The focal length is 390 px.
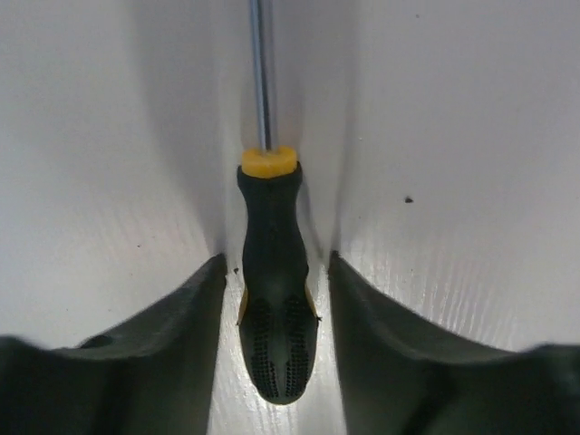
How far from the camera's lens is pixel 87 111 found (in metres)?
0.120

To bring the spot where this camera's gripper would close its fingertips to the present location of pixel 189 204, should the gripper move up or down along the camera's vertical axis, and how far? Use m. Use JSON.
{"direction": "up", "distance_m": 0.022}

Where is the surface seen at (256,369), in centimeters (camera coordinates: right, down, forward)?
(-1.2, 5.4, 13.9)

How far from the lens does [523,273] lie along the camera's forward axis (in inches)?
6.11

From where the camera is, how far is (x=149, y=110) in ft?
0.393

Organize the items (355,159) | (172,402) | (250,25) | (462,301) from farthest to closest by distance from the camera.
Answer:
(462,301)
(355,159)
(250,25)
(172,402)

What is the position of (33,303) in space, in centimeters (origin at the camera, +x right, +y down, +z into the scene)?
(-10.9, 3.6, 16.2)

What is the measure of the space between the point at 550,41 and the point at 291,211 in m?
0.088

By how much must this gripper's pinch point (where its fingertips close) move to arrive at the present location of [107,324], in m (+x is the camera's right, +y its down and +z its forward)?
(-0.075, 0.030, 0.020)

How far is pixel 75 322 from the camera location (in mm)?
168

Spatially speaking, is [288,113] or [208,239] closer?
[288,113]

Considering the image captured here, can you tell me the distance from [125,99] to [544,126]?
131mm

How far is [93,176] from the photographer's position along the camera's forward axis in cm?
13.1

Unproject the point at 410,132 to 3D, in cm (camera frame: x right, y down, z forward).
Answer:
(3.8, -2.7, 12.5)

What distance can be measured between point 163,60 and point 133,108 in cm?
1.8

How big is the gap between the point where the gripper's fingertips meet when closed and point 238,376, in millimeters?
75

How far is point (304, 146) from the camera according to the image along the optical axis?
12.7cm

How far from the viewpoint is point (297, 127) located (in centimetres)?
12.3

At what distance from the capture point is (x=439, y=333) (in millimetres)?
78

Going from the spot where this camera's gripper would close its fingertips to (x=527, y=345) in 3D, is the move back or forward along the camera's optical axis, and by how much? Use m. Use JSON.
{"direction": "forward", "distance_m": 0.028}

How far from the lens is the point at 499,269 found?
0.154 metres

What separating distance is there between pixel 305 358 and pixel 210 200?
6.5cm

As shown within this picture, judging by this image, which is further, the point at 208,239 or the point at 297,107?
the point at 208,239

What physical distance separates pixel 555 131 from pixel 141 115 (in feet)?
0.428

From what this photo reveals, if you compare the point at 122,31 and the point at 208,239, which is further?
the point at 208,239

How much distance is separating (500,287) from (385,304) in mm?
88

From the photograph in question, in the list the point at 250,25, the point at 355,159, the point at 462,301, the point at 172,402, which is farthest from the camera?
the point at 462,301
